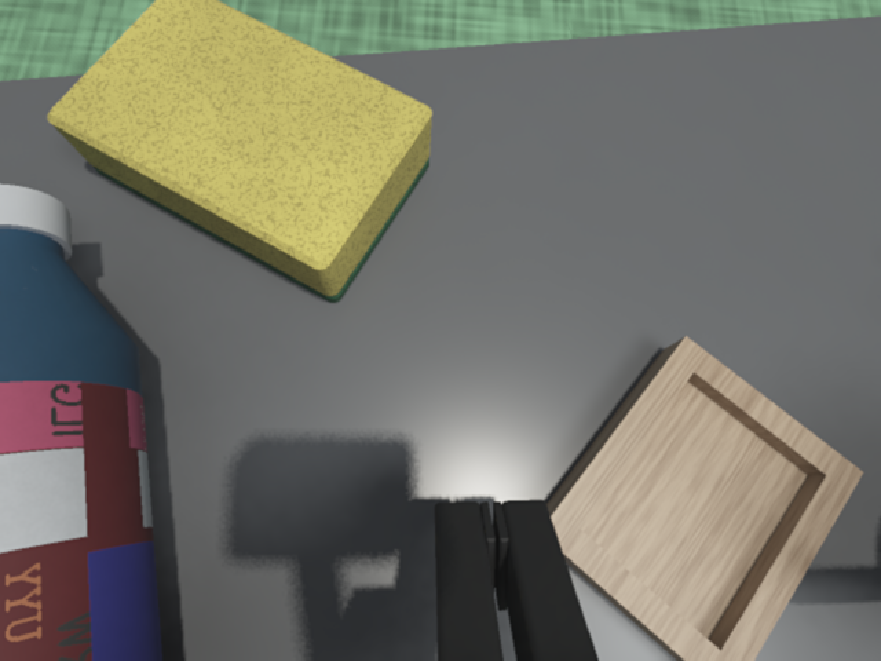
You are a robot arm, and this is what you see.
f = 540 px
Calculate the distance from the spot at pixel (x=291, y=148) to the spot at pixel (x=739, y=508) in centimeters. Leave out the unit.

19

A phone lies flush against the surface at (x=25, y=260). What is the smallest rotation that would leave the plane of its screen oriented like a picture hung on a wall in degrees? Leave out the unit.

39

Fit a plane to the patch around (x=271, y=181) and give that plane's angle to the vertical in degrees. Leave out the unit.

90

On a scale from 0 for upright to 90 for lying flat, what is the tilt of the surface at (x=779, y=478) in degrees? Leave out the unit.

90

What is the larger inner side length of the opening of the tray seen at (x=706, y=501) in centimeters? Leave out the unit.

6

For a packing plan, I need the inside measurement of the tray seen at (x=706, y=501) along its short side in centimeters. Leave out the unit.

5

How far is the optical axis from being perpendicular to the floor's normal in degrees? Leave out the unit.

73

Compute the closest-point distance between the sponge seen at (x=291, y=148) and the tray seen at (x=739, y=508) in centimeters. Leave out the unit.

10

